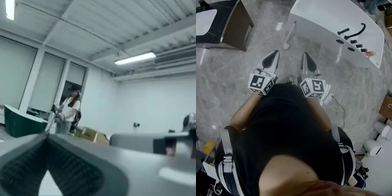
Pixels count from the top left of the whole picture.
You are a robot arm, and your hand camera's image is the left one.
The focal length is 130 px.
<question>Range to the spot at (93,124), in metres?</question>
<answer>Depth: 4.463 m.</answer>
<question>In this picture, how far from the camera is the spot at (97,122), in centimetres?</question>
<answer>Close to 457.1 cm.</answer>
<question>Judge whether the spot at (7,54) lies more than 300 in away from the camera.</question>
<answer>No</answer>
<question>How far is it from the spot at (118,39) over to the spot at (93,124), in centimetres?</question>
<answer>It comes to 280.6 cm.</answer>
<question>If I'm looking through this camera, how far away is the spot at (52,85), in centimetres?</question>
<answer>About 365.8 cm from the camera.</answer>
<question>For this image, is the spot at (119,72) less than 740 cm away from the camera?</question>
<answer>Yes</answer>
